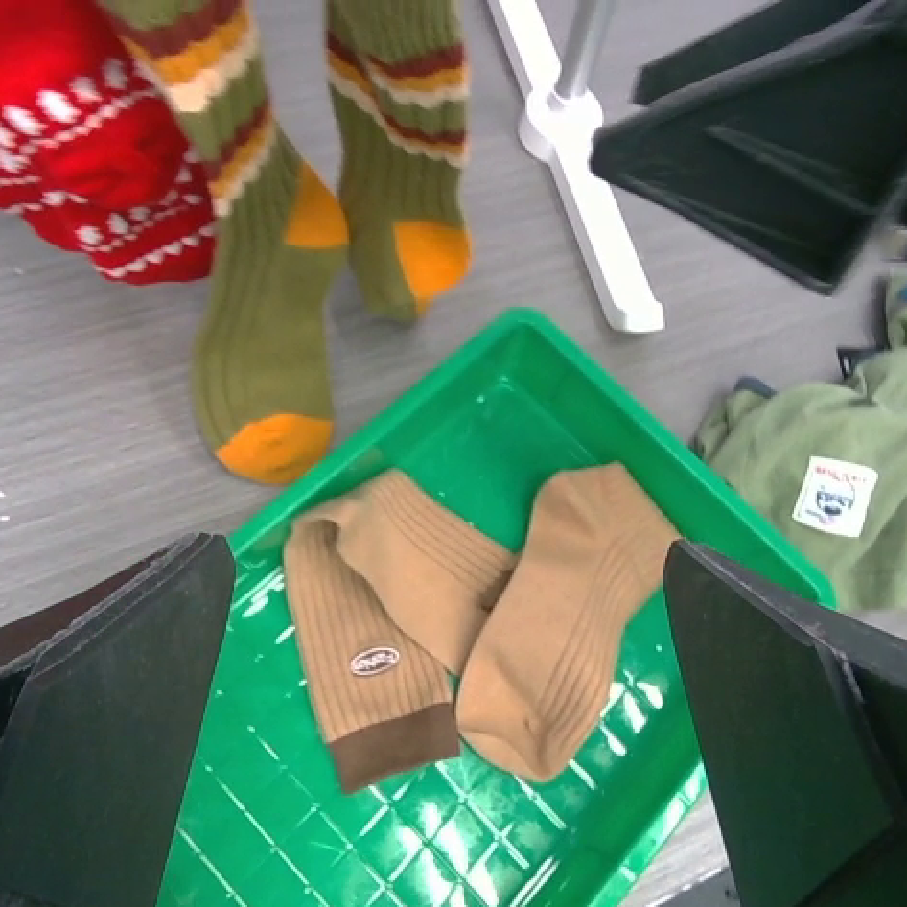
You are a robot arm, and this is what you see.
Q1. With fake shallow focus locked on the nearest part of the scene, which of the olive striped sock at pixel x=397, y=68 or the tan sock at pixel x=537, y=672 would look softer?
A1. the tan sock

Q2. Measuring horizontal pixel position from the image's left edge, is the tan sock at pixel x=537, y=672 farther from that edge than the olive striped sock at pixel x=397, y=68?
A2. yes

Q3. For someone opposite the camera, to bring the tan sock at pixel x=537, y=672 closer to the olive striped sock at pixel x=397, y=68, should I say move it to your right or left?
A3. right

Q4. If the photo is trimmed a little at a time from the bottom, which of the tan sock at pixel x=537, y=672 or the olive striped sock at pixel x=397, y=68 gets cut off first?
A4. the tan sock

